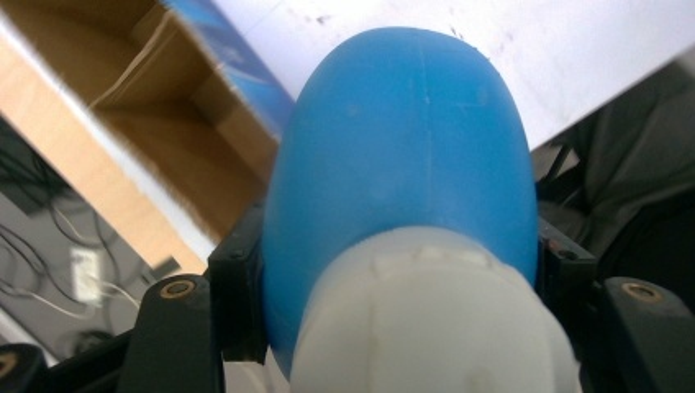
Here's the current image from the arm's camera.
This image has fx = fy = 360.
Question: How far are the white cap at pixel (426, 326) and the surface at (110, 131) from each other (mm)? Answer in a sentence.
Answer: The estimated distance from the surface at (110, 131) to the white cap at pixel (426, 326) is 290 millimeters.

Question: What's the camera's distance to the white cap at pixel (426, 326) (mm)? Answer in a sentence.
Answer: The white cap at pixel (426, 326) appears at a camera distance of 48 millimeters.

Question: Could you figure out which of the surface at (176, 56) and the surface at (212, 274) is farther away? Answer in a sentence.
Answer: Looking at the surface at (176, 56) and the surface at (212, 274), the one further back is the surface at (176, 56).

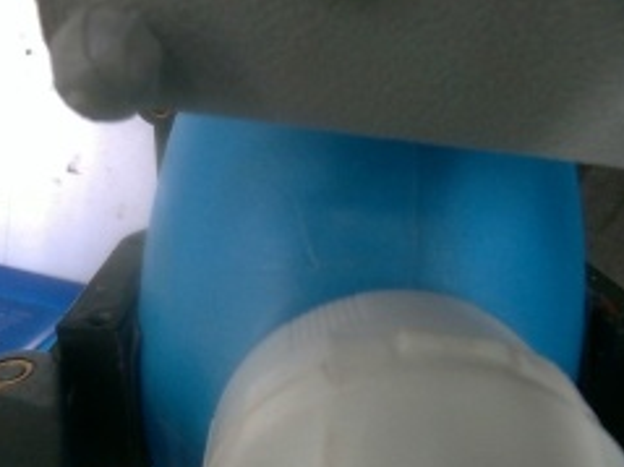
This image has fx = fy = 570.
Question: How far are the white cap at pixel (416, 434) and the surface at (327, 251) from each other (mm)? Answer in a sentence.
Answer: The estimated distance from the surface at (327, 251) to the white cap at pixel (416, 434) is 25 millimeters.

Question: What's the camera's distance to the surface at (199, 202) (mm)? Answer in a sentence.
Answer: The surface at (199, 202) appears at a camera distance of 76 millimeters.

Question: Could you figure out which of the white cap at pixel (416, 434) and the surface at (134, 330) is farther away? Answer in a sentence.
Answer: Looking at the white cap at pixel (416, 434) and the surface at (134, 330), the one further back is the surface at (134, 330).

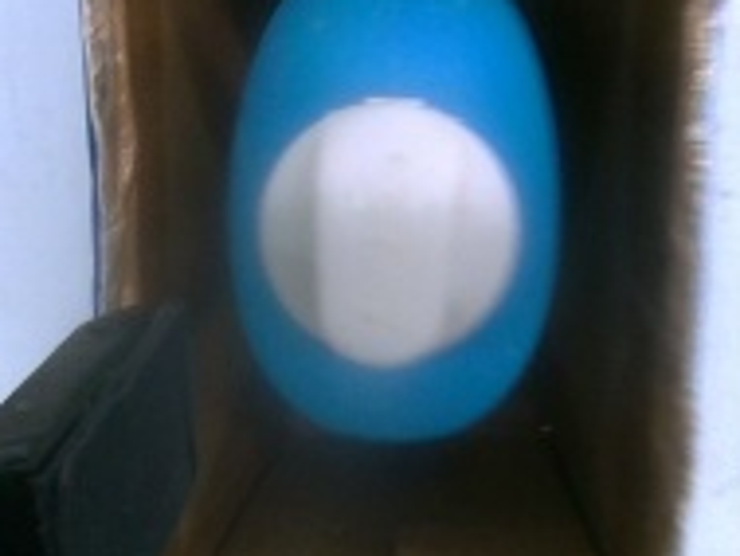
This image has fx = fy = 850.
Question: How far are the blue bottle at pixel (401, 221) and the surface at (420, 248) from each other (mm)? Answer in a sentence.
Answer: The estimated distance from the surface at (420, 248) to the blue bottle at pixel (401, 221) is 4 millimeters.

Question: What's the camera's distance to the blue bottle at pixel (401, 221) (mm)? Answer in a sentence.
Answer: The blue bottle at pixel (401, 221) appears at a camera distance of 102 millimeters.

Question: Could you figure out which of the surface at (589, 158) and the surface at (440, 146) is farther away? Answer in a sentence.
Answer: Looking at the surface at (589, 158) and the surface at (440, 146), the one further back is the surface at (589, 158).

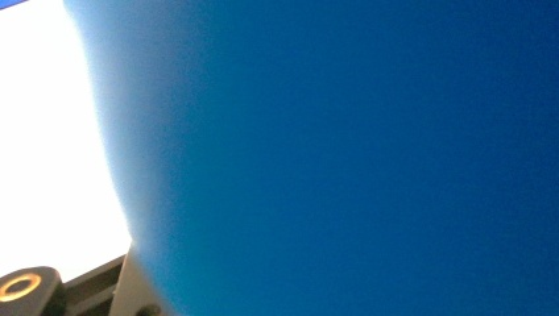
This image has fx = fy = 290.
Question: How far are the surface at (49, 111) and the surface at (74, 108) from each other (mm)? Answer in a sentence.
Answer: The estimated distance from the surface at (74, 108) to the surface at (49, 111) is 18 millimeters.

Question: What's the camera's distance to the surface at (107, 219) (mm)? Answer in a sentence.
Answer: The surface at (107, 219) appears at a camera distance of 167 millimeters.

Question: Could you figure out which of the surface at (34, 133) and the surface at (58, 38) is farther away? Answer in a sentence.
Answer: Looking at the surface at (34, 133) and the surface at (58, 38), the one further back is the surface at (58, 38).

